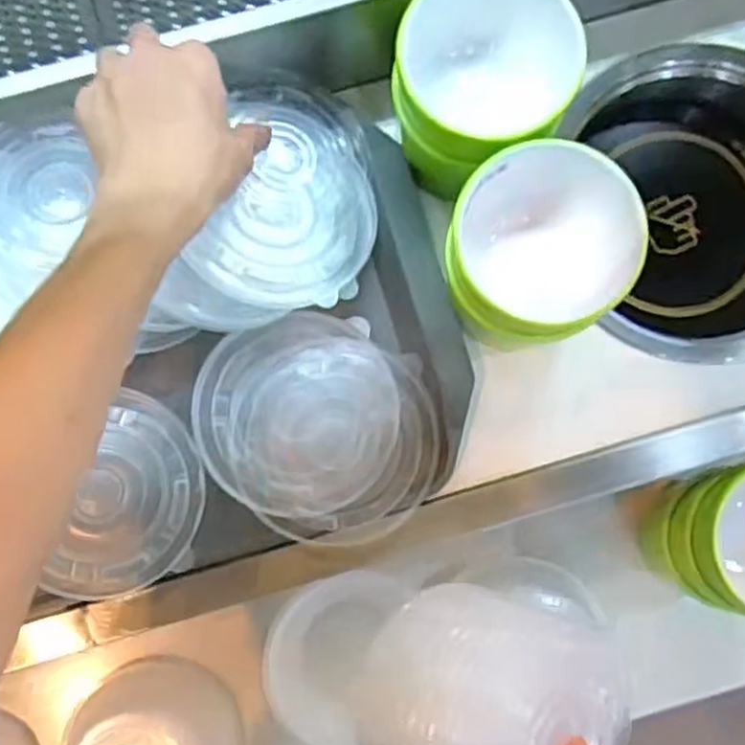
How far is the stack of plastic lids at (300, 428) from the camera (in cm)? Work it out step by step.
Edge pixels: (191, 429), (440, 429)
Real size ≈ 17.0 cm
Size in the image = 440 − 191 = 249 px
Focal length ≈ 740 px
Distance from the camera = focal length × real size / size in the image = 740 × 17.0 / 249 = 50.5 cm
